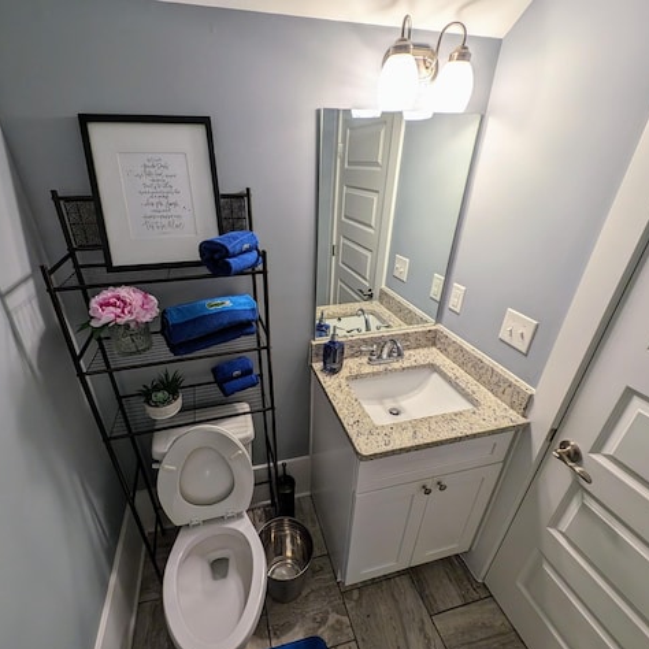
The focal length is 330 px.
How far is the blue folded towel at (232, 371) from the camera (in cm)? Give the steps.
Opposite edges: (212, 375), (253, 363)
Real size ≈ 16.7 cm
Apparent size = sqrt((253 - 212)^2 + (375 - 363)^2) = 43 px
Distance from the camera = focal length * real size / apparent size = 330 * 16.7 / 43 = 128.2 cm
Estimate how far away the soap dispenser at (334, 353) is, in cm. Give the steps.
Opposite edges: (334, 326), (331, 374)
Real size ≈ 20.5 cm
Apparent size = sqrt((334 - 331)^2 + (374 - 326)^2) = 48 px
Distance from the camera = focal length * real size / apparent size = 330 * 20.5 / 48 = 140.9 cm
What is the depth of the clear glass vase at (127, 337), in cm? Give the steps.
Opposite edges: (109, 336), (152, 336)
Real size ≈ 13.5 cm
Apparent size = 152 - 109 = 43 px
Distance from the camera = focal length * real size / apparent size = 330 * 13.5 / 43 = 103.6 cm
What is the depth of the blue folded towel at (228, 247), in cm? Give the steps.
Opposite edges: (199, 255), (256, 236)
Real size ≈ 17.2 cm
Apparent size = sqrt((256 - 199)^2 + (255 - 236)^2) = 60 px
Distance from the camera = focal length * real size / apparent size = 330 * 17.2 / 60 = 94.6 cm
